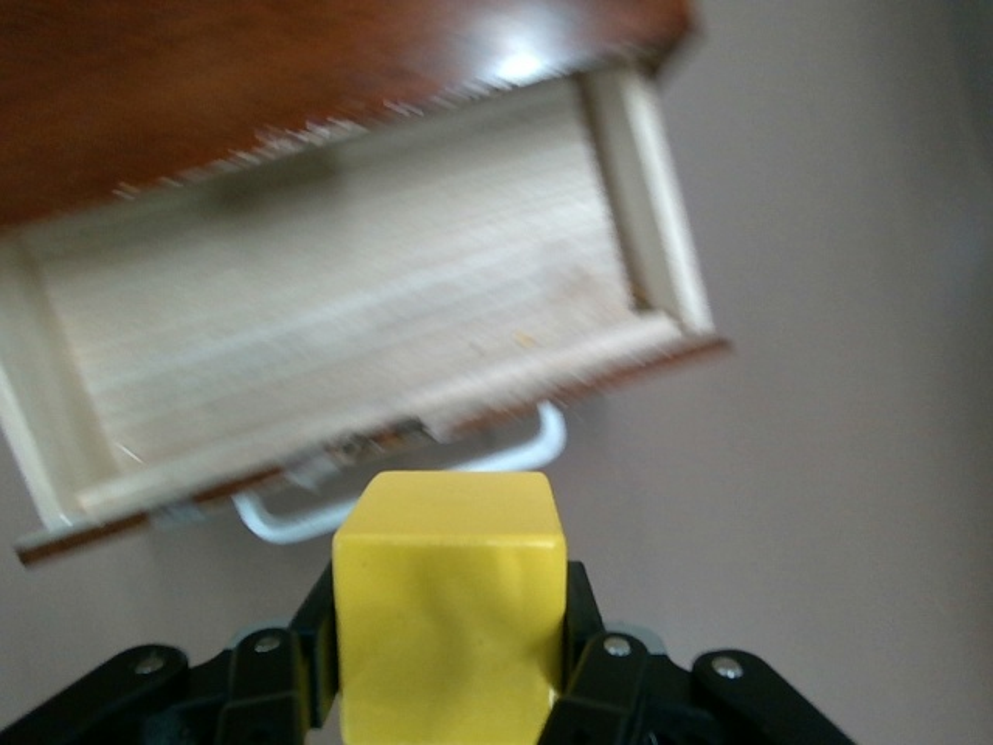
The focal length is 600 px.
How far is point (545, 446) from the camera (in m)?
0.442
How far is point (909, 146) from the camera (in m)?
0.472
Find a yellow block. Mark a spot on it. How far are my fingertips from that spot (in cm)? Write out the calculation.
Where the fingertips would meet: at (460, 593), depth ≈ 16.4 cm
Yellow block: at (450, 559), depth ≈ 12.7 cm
Forward = object depth - fingertip depth = 12.7 - 16.4 = -3.7 cm
Right of the fingertips ≈ 0.0 cm
Down from the fingertips ≈ -2.1 cm
Straight-line distance = √(forward² + right² + down²) = √((-3.7)² + 0.0² + (-2.1)²) = 4.3 cm
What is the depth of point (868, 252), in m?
0.475
